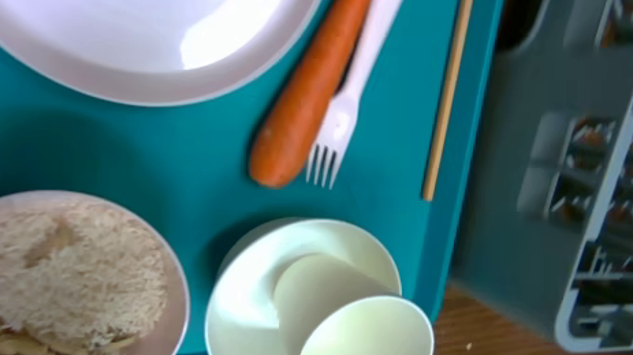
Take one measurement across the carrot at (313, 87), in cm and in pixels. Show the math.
Actual size ≈ 2.4 cm
Opposite edges: (291, 78), (331, 95)
Apparent size = sqrt((331 - 291)^2 + (95 - 78)^2) = 43 px
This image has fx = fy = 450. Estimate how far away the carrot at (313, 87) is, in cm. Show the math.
Depth = focal length * actual size / apparent size = 450 * 2.4 / 43 = 25.1 cm
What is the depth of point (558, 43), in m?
0.251
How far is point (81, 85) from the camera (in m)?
0.209
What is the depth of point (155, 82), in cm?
22.8
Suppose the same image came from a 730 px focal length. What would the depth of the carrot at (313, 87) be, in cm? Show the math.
Depth = focal length * actual size / apparent size = 730 * 2.4 / 43 = 40.7 cm
